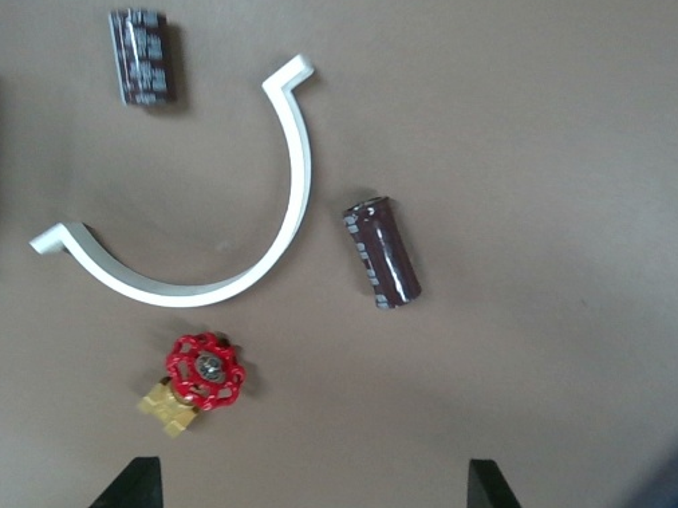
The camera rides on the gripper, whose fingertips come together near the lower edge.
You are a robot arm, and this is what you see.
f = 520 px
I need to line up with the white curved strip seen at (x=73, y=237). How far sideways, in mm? left: 155 millimetres
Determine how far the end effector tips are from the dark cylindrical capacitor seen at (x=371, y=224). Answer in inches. 6.6 inches
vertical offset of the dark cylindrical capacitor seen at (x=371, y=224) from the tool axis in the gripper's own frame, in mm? up: 88 millimetres
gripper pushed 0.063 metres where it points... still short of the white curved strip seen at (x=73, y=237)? yes
